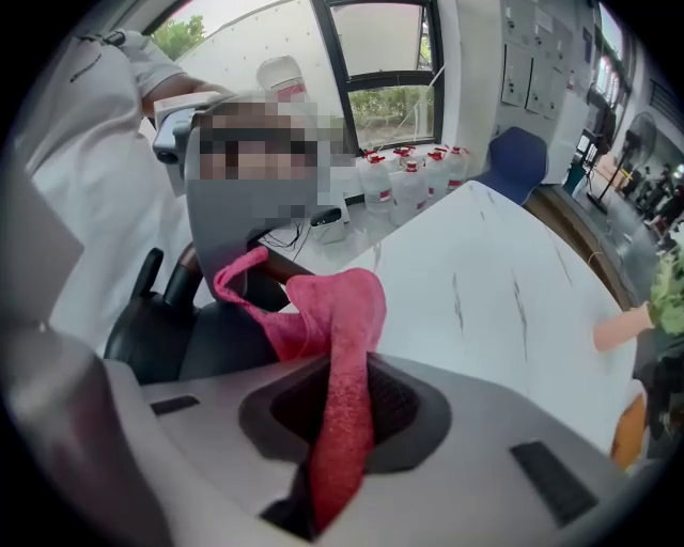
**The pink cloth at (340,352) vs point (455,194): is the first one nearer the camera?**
yes

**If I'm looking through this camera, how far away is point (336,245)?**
~140.8cm

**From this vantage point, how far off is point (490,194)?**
~33.1cm

